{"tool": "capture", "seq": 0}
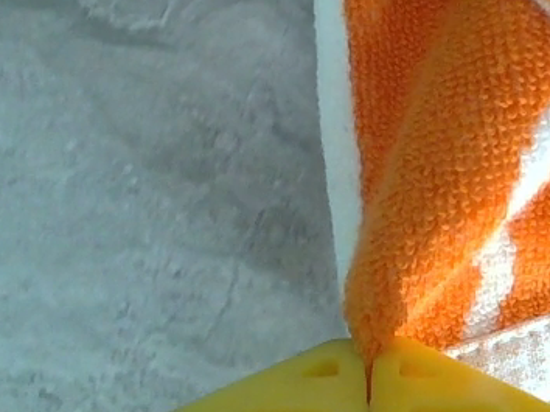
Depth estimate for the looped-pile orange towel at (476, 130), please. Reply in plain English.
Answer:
Relative to the camera, the looped-pile orange towel at (476, 130) sits at a depth of 8.4 cm.
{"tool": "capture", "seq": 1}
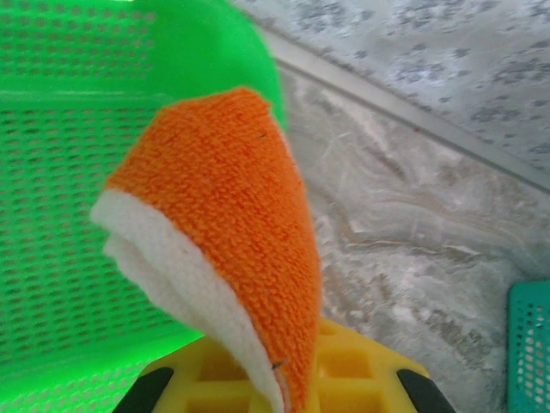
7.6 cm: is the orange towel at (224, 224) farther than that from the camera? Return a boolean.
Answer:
false
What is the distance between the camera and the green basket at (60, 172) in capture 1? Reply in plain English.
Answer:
The green basket at (60, 172) in capture 1 appears at a camera distance of 23.5 cm.
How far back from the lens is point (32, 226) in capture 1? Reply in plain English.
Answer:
Looking through the camera, point (32, 226) in capture 1 is about 22.8 cm away.
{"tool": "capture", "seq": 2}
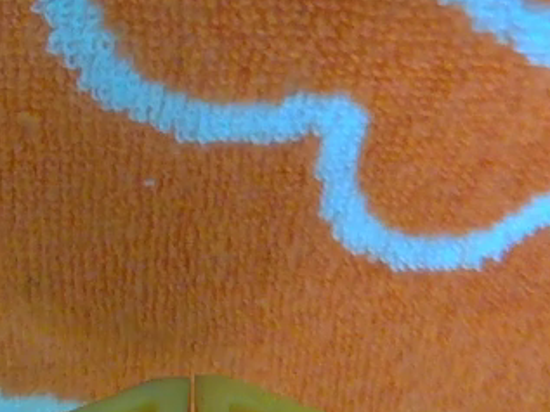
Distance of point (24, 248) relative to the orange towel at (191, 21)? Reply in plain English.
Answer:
Between the orange towel at (191, 21) and point (24, 248), the distance is 3.7 cm.
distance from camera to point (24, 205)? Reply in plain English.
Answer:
Point (24, 205) lies at roughly 8.4 cm from the camera.
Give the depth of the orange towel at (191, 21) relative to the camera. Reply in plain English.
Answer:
The depth of the orange towel at (191, 21) is 7.7 cm.
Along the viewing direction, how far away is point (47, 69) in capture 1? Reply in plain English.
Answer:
Measured from the camera, point (47, 69) in capture 1 is 21.3 cm away.
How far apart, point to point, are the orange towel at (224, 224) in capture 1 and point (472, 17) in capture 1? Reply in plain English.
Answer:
The actual distance between the orange towel at (224, 224) in capture 1 and point (472, 17) in capture 1 is close to 28.3 cm.
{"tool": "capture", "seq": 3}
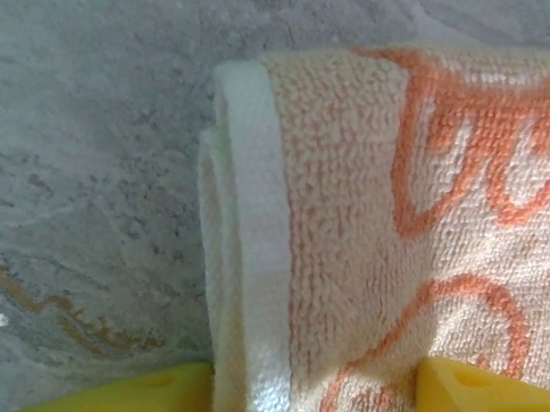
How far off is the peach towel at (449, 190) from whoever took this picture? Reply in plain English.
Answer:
From the viewpoint of this photo, the peach towel at (449, 190) is 7.6 cm away.
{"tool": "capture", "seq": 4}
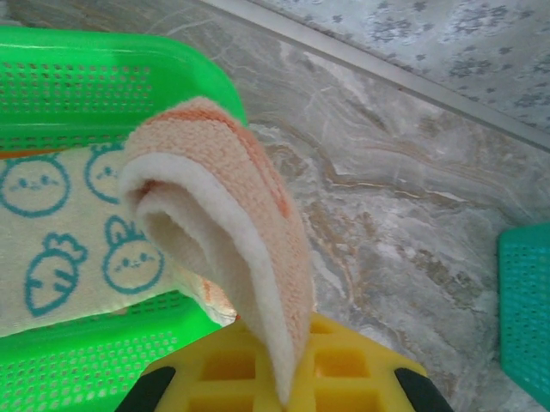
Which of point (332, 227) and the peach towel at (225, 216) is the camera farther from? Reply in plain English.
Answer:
Comparing how far point (332, 227) and the peach towel at (225, 216) are from the camera, the farther is point (332, 227).
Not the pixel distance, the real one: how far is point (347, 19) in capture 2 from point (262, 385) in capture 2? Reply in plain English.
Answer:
The direct distance between point (347, 19) in capture 2 and point (262, 385) in capture 2 works out to 5.6 cm.
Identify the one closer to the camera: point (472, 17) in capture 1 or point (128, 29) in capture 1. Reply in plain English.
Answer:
For point (472, 17) in capture 1 versus point (128, 29) in capture 1, closer to the camera is point (128, 29) in capture 1.
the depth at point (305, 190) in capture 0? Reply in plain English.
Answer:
The distance from the camera to point (305, 190) in capture 0 is 11.1 cm.
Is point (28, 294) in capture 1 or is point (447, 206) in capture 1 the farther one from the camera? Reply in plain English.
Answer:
Between point (28, 294) in capture 1 and point (447, 206) in capture 1, the more distant from the lens is point (447, 206) in capture 1.
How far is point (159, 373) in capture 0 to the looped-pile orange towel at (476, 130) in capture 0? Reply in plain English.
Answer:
The looped-pile orange towel at (476, 130) in capture 0 lies at a distance from point (159, 373) in capture 0 of about 7.2 cm.
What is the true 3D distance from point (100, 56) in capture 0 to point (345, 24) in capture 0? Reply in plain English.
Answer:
The distance separating point (100, 56) in capture 0 and point (345, 24) in capture 0 is roughly 4.4 cm.
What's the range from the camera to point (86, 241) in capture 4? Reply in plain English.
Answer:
Point (86, 241) in capture 4 sits 26.1 cm from the camera.
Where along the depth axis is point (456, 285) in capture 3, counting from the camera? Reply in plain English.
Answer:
Judging by eye, point (456, 285) in capture 3 is 8.4 cm from the camera.
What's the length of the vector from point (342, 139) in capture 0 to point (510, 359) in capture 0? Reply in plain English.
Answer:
Between point (342, 139) in capture 0 and point (510, 359) in capture 0, the distance is 4.7 cm.
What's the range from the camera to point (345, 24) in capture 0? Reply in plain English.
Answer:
Point (345, 24) in capture 0 appears at a camera distance of 9.8 cm.
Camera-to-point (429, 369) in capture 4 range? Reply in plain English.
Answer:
The camera sees point (429, 369) in capture 4 at a depth of 41.9 cm.
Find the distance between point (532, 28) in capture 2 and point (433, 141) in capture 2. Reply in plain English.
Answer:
distance from point (532, 28) in capture 2 to point (433, 141) in capture 2 is roughly 1.8 cm
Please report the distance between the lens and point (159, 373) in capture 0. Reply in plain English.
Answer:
Point (159, 373) in capture 0 sits 11.7 cm from the camera.
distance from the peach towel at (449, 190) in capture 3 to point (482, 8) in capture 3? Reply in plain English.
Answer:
Measured point to point, the peach towel at (449, 190) in capture 3 and point (482, 8) in capture 3 are 3.8 cm apart.
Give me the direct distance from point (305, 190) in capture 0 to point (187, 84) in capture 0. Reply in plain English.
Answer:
The distance separating point (305, 190) in capture 0 and point (187, 84) in capture 0 is roughly 2.8 cm.
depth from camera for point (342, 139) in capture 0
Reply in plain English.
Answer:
Along the camera's viewing axis, point (342, 139) in capture 0 is 10.0 cm out.
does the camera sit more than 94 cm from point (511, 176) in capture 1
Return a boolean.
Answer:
false
